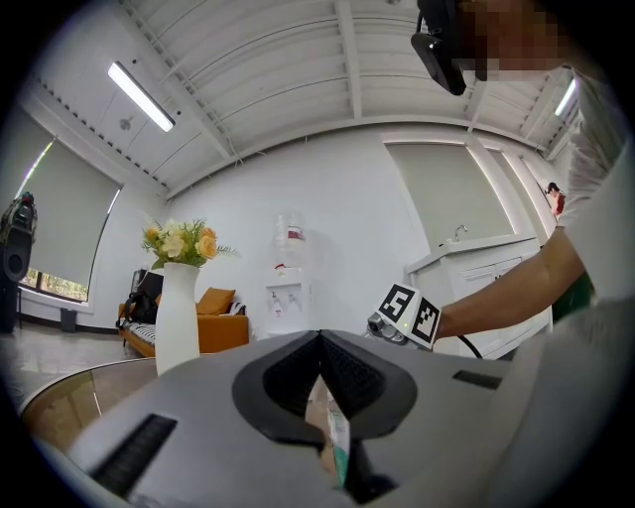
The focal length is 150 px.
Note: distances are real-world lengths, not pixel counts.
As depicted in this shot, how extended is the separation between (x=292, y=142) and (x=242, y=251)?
1.796 meters

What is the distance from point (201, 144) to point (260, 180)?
1.340m

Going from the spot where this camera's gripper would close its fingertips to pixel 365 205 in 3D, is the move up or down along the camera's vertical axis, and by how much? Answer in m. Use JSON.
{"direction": "up", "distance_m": 0.513}

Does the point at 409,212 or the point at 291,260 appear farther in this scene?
the point at 409,212

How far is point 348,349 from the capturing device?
7.4cm

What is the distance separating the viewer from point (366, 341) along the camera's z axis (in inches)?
3.20

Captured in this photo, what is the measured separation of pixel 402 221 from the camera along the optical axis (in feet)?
4.064

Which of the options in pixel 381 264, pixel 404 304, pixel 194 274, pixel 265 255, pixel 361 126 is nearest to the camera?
pixel 404 304

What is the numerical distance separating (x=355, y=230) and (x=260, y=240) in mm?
961

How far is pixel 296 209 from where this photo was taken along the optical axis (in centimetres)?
152.1

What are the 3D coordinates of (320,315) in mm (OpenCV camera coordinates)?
(20, 491, 1147)

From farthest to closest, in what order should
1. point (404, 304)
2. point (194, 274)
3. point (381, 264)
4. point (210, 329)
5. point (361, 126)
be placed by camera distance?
point (361, 126) → point (381, 264) → point (210, 329) → point (194, 274) → point (404, 304)

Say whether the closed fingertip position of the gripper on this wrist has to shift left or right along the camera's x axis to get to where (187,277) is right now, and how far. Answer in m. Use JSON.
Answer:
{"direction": "left", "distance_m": 0.277}

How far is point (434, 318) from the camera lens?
6.85 inches

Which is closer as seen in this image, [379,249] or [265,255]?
[379,249]

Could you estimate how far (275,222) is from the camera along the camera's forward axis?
45.68 inches

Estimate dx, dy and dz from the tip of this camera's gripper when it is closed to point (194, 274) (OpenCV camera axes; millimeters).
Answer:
(-275, -9, 159)

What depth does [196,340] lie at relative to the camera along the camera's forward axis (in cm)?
24.5

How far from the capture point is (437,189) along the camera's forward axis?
55.38 inches

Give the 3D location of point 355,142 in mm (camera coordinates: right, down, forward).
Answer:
(491, -1474, 1682)

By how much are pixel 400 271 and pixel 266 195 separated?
164.9 centimetres

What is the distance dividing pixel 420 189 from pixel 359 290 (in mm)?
1364

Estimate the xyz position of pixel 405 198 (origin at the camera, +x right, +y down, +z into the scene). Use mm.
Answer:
(848, -537, 1298)

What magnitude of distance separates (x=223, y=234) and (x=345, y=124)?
2.163 m

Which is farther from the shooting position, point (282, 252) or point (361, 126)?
point (361, 126)

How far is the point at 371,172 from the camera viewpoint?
4.830 feet

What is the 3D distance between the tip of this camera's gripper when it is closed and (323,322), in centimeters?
112.9
